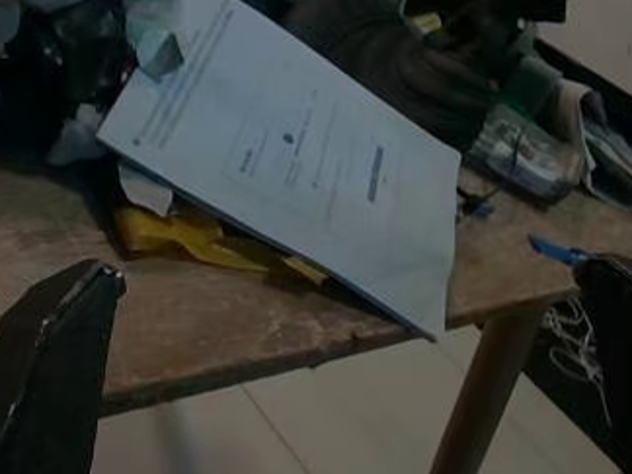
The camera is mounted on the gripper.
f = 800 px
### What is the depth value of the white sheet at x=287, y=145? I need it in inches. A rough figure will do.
13 in

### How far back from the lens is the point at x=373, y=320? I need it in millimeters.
315 mm

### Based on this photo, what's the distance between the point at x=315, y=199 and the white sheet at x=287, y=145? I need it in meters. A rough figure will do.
0.03 m

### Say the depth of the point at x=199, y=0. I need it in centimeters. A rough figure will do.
34 cm

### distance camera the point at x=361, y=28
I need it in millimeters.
413 mm

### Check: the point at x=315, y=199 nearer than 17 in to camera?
yes

